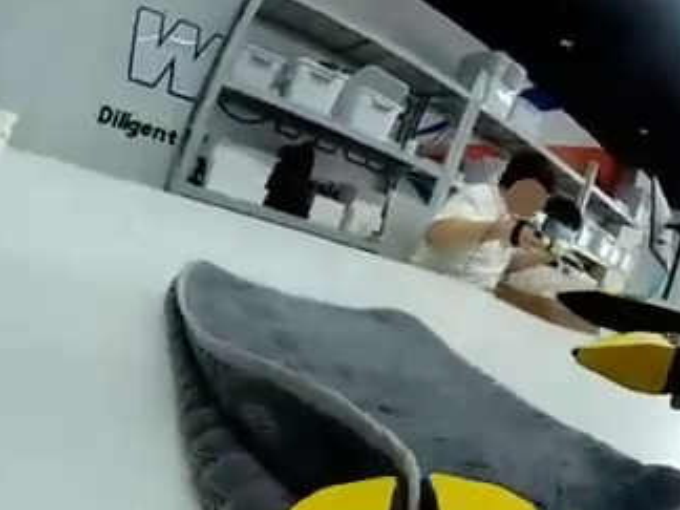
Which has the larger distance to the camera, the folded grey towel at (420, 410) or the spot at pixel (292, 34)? spot at pixel (292, 34)
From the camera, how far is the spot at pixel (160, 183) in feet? 9.7
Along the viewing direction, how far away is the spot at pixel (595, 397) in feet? 1.5
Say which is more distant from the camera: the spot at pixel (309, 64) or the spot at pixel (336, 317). spot at pixel (309, 64)
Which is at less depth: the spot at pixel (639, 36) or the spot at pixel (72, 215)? spot at pixel (72, 215)
